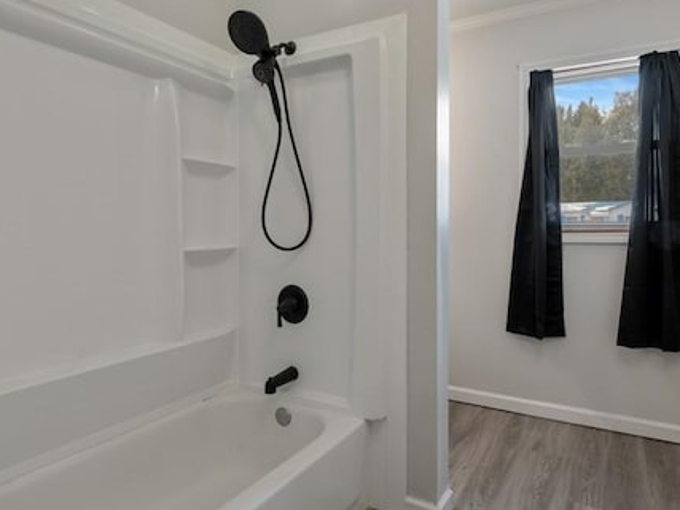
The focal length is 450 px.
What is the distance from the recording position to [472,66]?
108 inches

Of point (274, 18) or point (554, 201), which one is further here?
point (554, 201)

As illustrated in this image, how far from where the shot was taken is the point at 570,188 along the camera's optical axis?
2.54 metres

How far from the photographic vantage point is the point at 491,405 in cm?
279

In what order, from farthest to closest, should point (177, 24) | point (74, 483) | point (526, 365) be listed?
point (526, 365), point (177, 24), point (74, 483)

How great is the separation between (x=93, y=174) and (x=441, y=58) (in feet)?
4.38

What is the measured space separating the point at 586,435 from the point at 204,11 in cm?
289

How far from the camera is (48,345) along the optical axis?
152 centimetres

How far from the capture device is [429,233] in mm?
1665

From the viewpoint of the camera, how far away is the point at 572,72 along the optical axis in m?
2.48

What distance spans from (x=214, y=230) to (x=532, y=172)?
1795 millimetres

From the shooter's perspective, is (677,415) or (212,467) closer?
(212,467)

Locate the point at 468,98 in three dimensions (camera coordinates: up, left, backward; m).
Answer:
(1.01, -0.84, -2.77)

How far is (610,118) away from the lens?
2422 millimetres

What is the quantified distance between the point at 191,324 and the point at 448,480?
128cm

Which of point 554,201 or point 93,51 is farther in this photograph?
point 554,201

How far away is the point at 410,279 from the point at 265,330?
746 mm

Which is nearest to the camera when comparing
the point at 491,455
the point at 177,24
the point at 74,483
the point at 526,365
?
the point at 74,483

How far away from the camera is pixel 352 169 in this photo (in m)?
1.78

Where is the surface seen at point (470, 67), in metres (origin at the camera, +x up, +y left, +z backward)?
(1.21, -0.84, -2.75)

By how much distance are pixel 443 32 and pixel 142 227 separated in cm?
139

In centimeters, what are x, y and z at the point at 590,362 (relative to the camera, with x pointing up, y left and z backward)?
(-61, -143, -249)

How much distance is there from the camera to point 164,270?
1847 mm
